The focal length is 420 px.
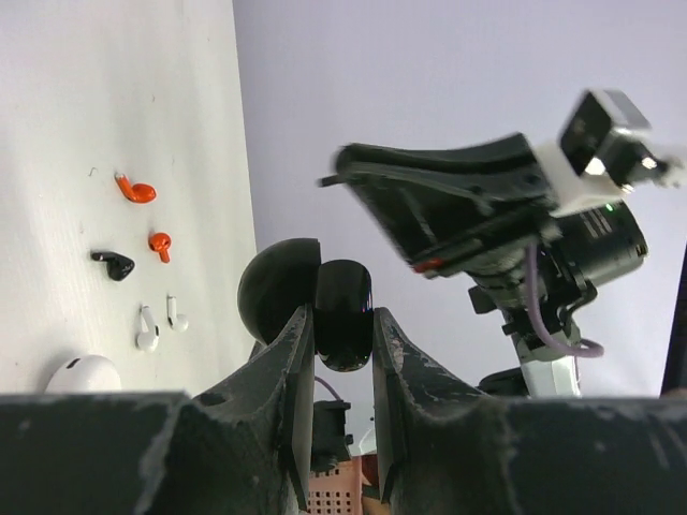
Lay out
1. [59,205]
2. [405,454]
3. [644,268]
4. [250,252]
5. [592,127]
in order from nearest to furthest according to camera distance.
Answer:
[405,454] → [59,205] → [592,127] → [250,252] → [644,268]

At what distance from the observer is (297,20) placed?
29.36 inches

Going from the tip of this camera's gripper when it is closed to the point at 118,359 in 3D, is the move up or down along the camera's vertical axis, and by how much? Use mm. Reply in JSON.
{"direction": "down", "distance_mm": 47}

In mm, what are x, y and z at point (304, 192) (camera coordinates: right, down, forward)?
(-90, -126, 824)

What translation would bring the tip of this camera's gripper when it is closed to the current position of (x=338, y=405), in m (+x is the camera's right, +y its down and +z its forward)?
(-0.014, 0.190, 0.439)

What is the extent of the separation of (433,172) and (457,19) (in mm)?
649

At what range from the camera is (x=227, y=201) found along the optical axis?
0.577m

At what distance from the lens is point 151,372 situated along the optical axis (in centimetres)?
31.3

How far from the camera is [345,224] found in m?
0.843

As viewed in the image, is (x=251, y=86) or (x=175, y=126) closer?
(x=175, y=126)

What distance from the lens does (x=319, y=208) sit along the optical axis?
32.79 inches

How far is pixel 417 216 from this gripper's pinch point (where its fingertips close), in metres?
0.127

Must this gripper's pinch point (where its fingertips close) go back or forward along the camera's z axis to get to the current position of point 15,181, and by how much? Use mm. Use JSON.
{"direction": "forward", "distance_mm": 38}

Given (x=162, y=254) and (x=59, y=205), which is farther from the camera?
(x=162, y=254)

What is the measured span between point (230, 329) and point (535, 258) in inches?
15.69

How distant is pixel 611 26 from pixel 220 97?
2.362ft

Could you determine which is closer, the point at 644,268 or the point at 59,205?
the point at 59,205

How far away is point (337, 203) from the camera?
2.727ft

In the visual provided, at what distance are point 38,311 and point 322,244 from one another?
66.4 cm

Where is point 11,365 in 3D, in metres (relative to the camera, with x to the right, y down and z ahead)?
(-0.147, 0.047, 0.179)

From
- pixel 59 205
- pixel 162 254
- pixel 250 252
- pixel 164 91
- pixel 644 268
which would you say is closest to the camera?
pixel 59 205

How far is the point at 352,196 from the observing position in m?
0.828

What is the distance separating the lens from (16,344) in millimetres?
182

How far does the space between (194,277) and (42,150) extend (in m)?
0.231

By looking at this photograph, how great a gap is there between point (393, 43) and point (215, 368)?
635 mm

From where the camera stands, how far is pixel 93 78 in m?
0.255

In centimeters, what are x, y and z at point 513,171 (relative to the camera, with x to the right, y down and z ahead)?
(9.9, -5.2, 25.4)
